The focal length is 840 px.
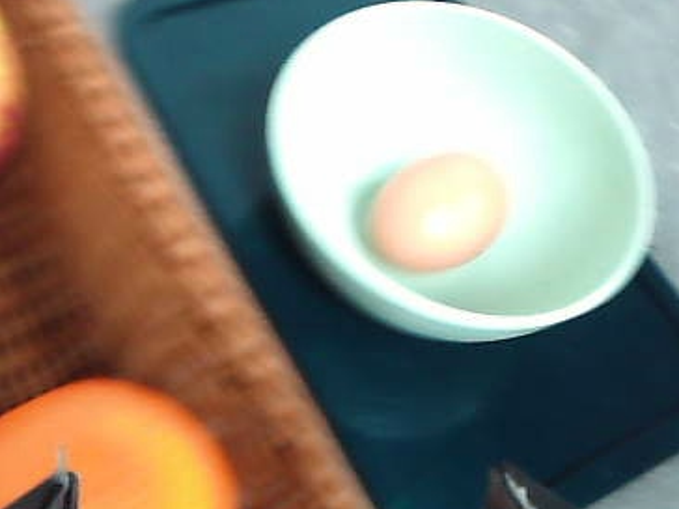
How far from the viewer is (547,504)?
114 millimetres

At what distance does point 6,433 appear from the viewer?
0.21 m

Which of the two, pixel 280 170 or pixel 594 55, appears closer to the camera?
pixel 280 170

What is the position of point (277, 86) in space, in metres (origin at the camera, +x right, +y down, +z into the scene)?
(-0.028, -0.074, 0.377)

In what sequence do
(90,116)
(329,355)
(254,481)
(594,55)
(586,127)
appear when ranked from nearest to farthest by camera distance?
(254,481), (90,116), (329,355), (586,127), (594,55)

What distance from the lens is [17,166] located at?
1.006ft

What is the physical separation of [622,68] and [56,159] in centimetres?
28.7

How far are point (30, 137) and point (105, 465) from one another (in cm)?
14.1

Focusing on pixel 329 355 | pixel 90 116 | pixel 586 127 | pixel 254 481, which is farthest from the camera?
pixel 586 127

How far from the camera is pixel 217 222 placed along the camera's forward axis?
0.33 m

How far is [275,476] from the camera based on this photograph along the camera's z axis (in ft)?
0.78

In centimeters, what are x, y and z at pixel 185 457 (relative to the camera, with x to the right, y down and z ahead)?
(-4.0, 5.3, 21.8)

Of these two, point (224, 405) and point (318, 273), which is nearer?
point (224, 405)

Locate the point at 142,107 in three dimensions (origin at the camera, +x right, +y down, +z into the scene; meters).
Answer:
(-0.082, -0.061, 0.352)

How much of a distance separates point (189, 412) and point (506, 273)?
0.15 metres

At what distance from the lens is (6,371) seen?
0.904 feet

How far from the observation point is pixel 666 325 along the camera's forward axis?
36.5cm

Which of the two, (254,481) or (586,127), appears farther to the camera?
(586,127)

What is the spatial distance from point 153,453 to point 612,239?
186mm

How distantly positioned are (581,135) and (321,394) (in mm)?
147

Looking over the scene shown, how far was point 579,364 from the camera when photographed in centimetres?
34.6

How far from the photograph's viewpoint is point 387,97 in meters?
0.36

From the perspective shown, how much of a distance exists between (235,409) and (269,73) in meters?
0.18
